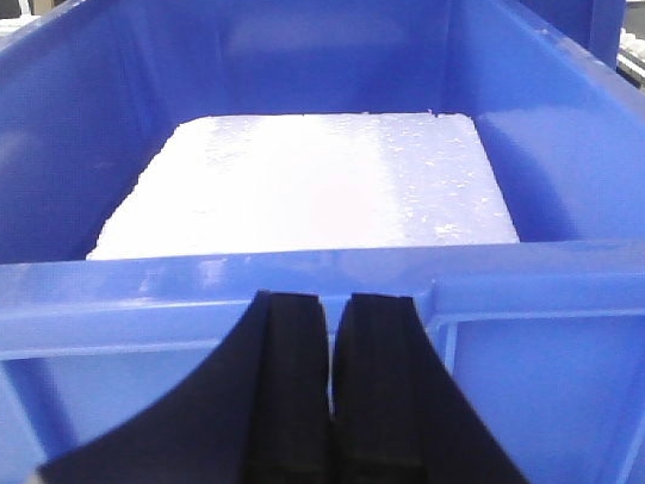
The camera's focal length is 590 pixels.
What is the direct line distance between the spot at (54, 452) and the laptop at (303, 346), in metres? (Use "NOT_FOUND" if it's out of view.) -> NOT_FOUND
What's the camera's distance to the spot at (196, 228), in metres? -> 0.352
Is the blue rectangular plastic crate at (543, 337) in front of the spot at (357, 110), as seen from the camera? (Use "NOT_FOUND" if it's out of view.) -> Yes
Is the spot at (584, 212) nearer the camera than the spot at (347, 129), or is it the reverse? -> spot at (584, 212)
